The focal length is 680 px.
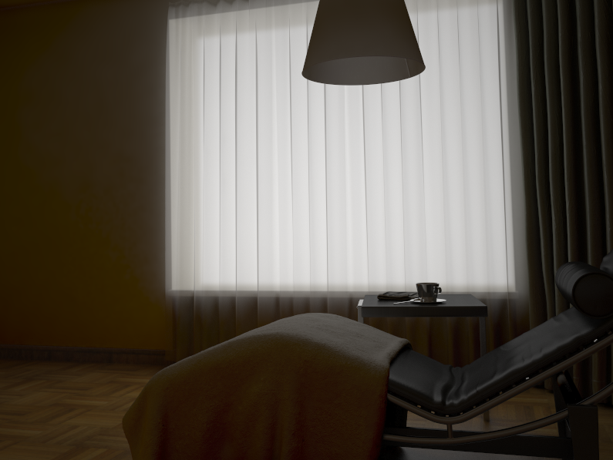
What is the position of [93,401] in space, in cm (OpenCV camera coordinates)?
(-107, 86, 343)

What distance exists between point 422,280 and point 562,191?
0.88 meters

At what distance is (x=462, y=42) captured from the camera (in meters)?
3.79

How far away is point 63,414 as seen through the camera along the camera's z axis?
3.20 m

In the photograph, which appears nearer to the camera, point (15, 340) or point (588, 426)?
point (588, 426)

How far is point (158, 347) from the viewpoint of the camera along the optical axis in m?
4.38

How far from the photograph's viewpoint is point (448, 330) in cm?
380

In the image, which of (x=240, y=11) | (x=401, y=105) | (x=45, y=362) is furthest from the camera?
(x=45, y=362)

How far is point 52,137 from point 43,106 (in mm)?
232

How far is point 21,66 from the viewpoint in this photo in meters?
4.66

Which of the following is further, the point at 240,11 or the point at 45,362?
the point at 45,362

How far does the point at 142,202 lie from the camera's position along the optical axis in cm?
441

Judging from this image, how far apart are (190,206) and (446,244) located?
158cm

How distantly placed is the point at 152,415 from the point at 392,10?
62.3 inches

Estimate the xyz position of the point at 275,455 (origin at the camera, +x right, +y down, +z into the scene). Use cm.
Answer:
(-9, 68, 211)

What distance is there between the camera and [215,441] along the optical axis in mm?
2191

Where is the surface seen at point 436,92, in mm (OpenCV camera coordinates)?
(735, -780, 3837)

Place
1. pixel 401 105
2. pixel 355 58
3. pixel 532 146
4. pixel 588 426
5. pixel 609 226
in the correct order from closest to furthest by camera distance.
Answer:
pixel 588 426 < pixel 355 58 < pixel 609 226 < pixel 532 146 < pixel 401 105

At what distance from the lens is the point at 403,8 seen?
7.86 ft

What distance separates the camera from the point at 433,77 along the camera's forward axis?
384cm

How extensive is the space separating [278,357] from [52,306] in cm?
295

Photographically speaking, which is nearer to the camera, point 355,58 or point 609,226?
point 355,58

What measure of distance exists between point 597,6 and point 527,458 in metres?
2.04
